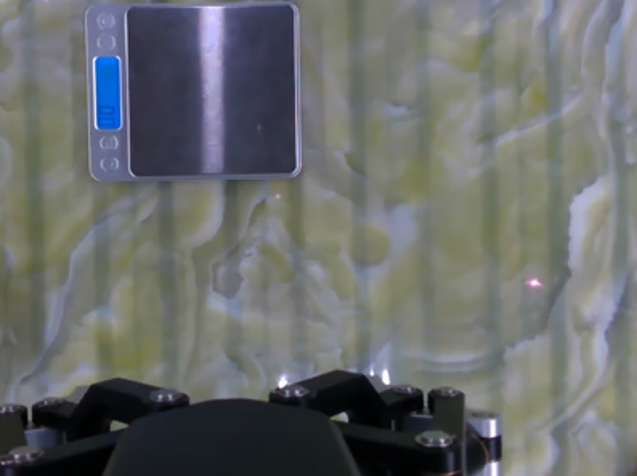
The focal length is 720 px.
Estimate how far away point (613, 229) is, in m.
0.45
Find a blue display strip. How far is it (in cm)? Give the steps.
Pixel: (108, 64)
Edges: (108, 56), (108, 129)
Apparent span = 129 − 56 = 73 px
Physical span ≈ 4.3 cm
Distance from the camera = focal length × physical span / apparent span = 720 × 4.3 / 73 = 42.4 cm
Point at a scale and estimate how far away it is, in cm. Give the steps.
Pixel: (193, 64)
Edges: (89, 93), (298, 90)
Apparent span = √((298 − 89)² + (93 − 90)²) = 209 px
Physical span ≈ 12.5 cm
Distance from the camera = focal length × physical span / apparent span = 720 × 12.5 / 209 = 43.1 cm
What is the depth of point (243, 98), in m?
0.43
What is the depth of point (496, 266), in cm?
45.0
